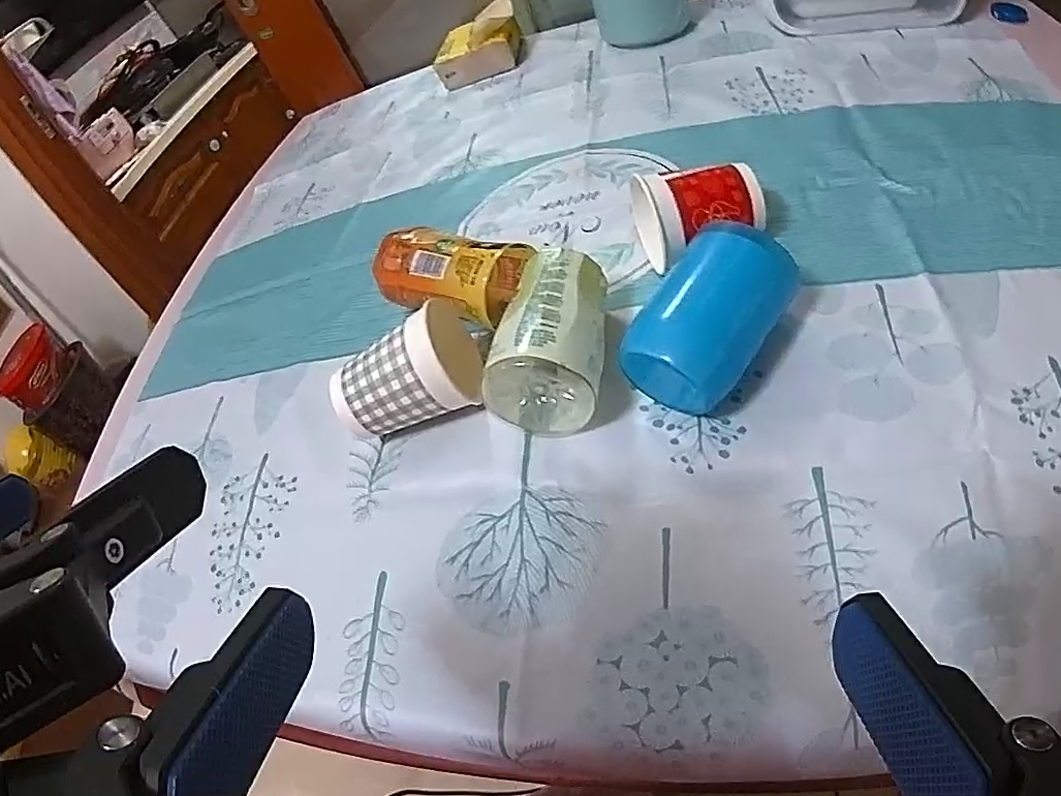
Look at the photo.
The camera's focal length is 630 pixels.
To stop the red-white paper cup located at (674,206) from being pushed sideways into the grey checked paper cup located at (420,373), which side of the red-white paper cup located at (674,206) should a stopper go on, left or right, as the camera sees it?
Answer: left
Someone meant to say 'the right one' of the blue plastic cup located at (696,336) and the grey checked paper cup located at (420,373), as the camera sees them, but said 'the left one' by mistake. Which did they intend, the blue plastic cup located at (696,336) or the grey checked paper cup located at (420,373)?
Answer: the blue plastic cup
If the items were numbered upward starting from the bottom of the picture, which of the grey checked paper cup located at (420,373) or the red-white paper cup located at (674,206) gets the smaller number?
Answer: the grey checked paper cup
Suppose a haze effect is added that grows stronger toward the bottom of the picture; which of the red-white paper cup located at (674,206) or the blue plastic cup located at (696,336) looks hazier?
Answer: the blue plastic cup
